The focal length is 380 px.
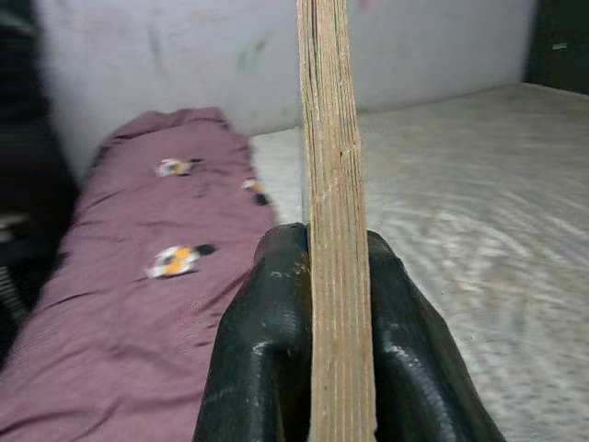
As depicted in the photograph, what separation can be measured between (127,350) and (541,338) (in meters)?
0.58

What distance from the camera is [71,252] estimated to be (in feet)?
2.73

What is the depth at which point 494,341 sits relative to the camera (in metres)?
0.52

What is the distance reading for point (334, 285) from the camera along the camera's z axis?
6.3cm

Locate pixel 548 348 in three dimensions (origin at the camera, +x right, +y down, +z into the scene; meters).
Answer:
(0.332, 0.169, 0.496)

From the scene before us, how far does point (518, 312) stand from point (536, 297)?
0.05 meters

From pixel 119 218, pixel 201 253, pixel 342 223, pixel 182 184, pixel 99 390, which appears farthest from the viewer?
pixel 182 184

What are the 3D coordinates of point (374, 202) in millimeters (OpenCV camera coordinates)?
(179, -44, 883)

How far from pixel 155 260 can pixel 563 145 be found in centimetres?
108.9

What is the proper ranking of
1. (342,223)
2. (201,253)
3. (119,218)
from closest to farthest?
(342,223) < (201,253) < (119,218)

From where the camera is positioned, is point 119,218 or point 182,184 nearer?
point 119,218

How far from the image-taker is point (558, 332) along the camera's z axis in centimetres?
51.4

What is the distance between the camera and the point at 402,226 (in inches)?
30.89

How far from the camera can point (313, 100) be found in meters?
0.07

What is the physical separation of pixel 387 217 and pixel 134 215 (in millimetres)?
606

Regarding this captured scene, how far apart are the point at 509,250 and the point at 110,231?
846 millimetres

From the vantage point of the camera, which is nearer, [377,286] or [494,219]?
[377,286]

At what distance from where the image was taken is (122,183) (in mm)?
1048

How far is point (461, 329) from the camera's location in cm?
54.1

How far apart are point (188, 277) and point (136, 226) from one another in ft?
0.92

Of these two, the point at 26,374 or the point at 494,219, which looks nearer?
the point at 26,374

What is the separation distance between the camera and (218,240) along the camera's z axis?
79.3 cm

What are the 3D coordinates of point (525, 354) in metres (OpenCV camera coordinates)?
(0.300, 0.175, 0.492)
